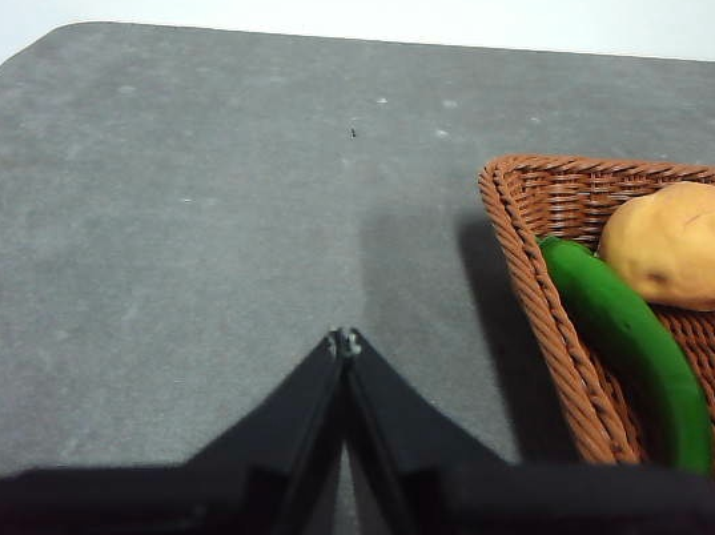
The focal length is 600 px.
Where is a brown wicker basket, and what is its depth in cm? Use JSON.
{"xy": [563, 196], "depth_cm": 36.1}
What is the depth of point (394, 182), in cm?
45.3
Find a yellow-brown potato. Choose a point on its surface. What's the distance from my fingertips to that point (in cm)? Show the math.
Where the fingertips would meet: at (343, 349), depth ≈ 13.3 cm
Yellow-brown potato: at (682, 242), depth ≈ 29.3 cm
Forward = object depth - fingertip depth = 29.3 - 13.3 = 16.0 cm
Right of the fingertips ≈ 16.3 cm
Down from the fingertips ≈ -1.9 cm
Straight-line distance = √(forward² + right² + down²) = √(16.0² + 16.3² + (-1.9)²) = 22.9 cm
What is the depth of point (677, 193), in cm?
31.1
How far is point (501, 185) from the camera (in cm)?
32.2
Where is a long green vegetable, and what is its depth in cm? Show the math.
Location: (614, 318)
Opposite edges: (565, 241), (711, 464)
Span in the image = √((711 - 565)² + (464 - 241)²) = 267 px
Real span ≈ 12.2 cm
Distance from the camera = focal length · real span / span in the image = 600 · 12.2 / 267 = 27.4 cm
